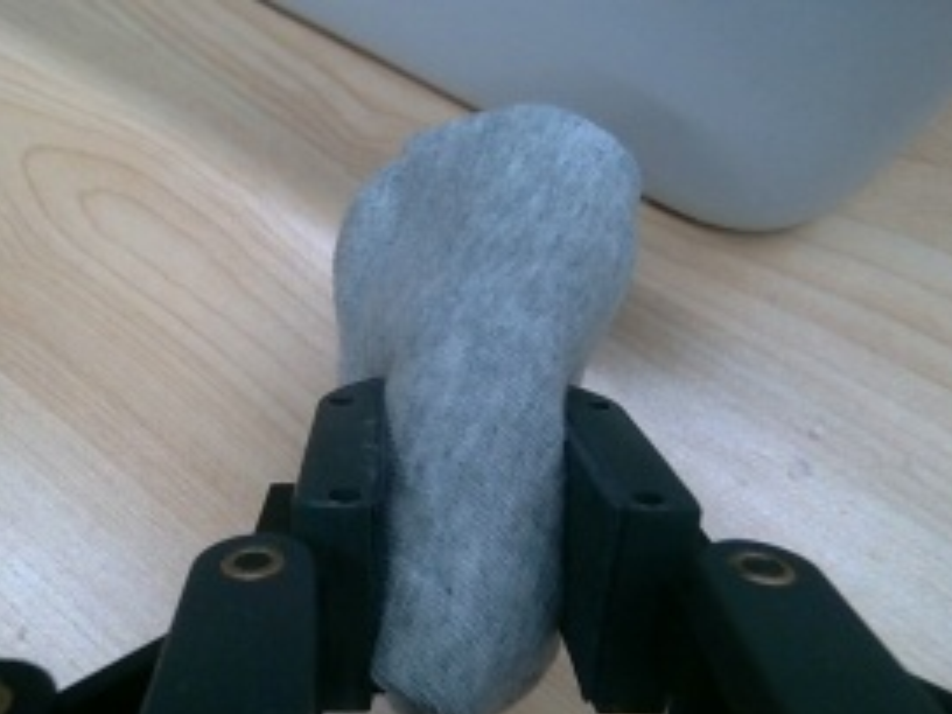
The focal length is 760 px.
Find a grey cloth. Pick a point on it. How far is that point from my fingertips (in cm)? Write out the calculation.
Where the fingertips would meet: at (461, 464), depth ≈ 11.2 cm
Grey cloth: at (488, 232), depth ≈ 9.0 cm
Forward = object depth - fingertip depth = 9.0 - 11.2 = -2.2 cm
Right of the fingertips ≈ 0.2 cm
Down from the fingertips ≈ -2.9 cm
Total distance = √(forward² + right² + down²) = √((-2.2)² + 0.2² + (-2.9)²) = 3.6 cm
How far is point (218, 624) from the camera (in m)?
0.061
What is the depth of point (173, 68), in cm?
20.2
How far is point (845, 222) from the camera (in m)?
0.180
